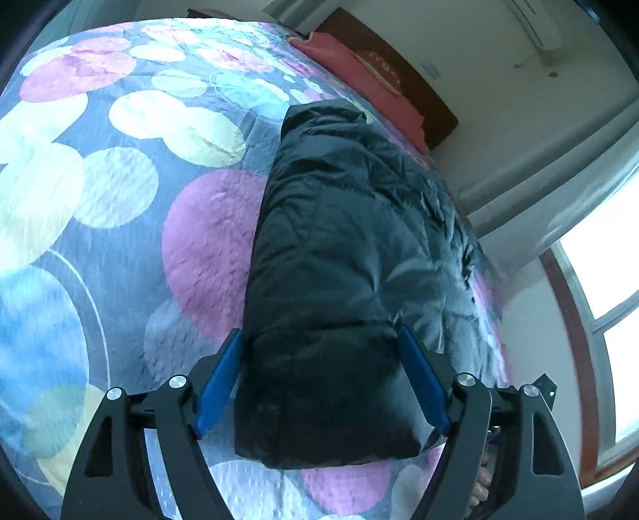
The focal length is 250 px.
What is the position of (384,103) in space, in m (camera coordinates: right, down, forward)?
(0.325, -0.873, 1.057)

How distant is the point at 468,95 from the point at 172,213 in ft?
6.713

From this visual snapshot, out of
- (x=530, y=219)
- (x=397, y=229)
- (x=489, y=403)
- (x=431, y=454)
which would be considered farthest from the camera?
(x=530, y=219)

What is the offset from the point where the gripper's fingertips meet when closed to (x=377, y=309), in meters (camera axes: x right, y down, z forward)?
(0.027, -0.015, -0.014)

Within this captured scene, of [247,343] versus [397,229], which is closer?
[247,343]

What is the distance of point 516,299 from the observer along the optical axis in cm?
72.6

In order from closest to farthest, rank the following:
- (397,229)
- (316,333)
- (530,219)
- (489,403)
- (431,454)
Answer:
(489,403) < (316,333) < (397,229) < (431,454) < (530,219)

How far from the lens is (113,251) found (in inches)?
4.20

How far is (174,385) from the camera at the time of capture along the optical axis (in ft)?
0.213

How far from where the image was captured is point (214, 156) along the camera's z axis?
194 millimetres

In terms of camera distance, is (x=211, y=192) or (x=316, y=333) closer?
(x=316, y=333)

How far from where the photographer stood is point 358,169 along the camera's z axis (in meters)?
0.188

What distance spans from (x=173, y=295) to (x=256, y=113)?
0.272m

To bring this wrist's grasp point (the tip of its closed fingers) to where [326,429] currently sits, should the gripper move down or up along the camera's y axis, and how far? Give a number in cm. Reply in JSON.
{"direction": "down", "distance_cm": 3.2}

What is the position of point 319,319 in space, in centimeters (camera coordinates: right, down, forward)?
(-0.1, 2.2, 10.7)

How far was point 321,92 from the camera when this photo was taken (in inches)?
21.92

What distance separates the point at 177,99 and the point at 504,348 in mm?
1021

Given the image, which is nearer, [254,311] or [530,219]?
[254,311]

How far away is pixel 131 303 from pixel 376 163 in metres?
0.214

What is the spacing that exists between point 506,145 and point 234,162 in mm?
1565

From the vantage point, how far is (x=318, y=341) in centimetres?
10.3

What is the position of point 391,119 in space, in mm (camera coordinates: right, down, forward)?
(363, -785, 1086)

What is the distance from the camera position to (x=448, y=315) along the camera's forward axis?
14.0 centimetres

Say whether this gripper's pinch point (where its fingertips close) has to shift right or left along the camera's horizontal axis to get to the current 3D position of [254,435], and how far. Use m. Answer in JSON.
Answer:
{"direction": "left", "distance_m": 0.030}

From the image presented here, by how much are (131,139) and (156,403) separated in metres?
0.199

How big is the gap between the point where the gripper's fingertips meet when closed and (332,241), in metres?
0.050

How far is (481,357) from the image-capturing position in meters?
0.158
